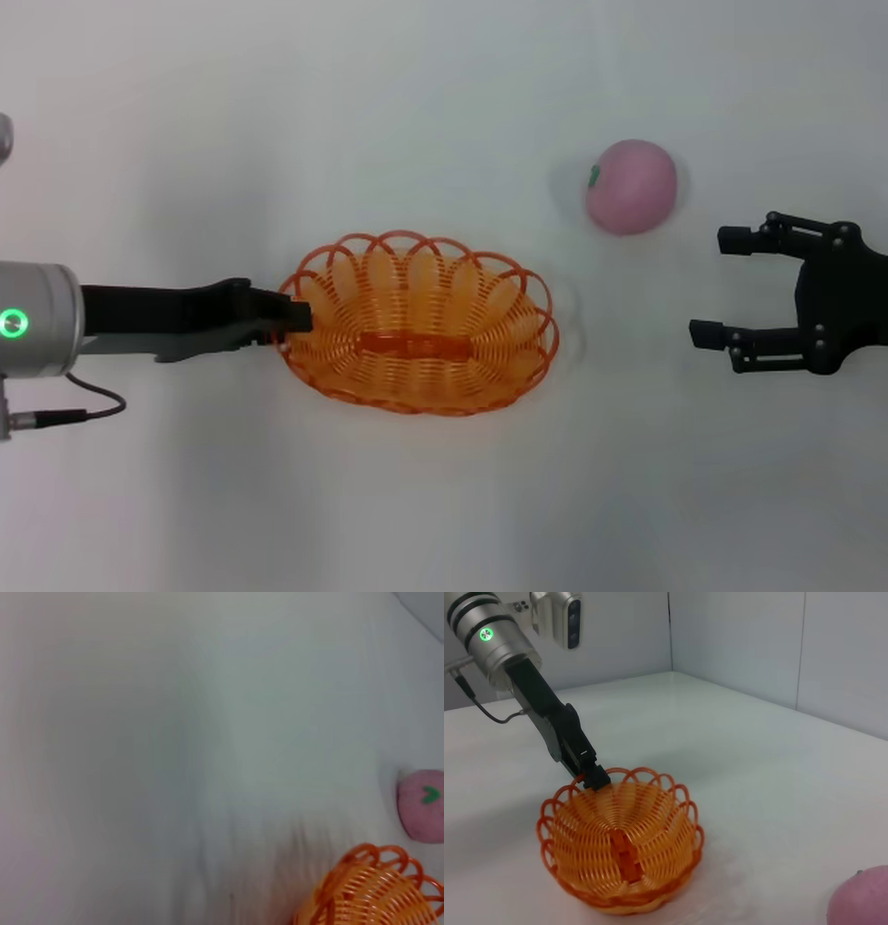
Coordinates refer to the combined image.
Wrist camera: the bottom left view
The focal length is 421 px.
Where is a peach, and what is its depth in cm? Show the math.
Pixel: (424, 812)
Edge pixels: (419, 770), (419, 841)
Size in the image = 841 − 770 = 71 px
Real size ≈ 5.7 cm
Distance from the camera = focal length × real size / size in the image = 421 × 5.7 / 71 = 33.8 cm
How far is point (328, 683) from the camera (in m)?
0.319
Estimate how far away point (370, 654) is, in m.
0.398
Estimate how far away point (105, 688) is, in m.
0.172
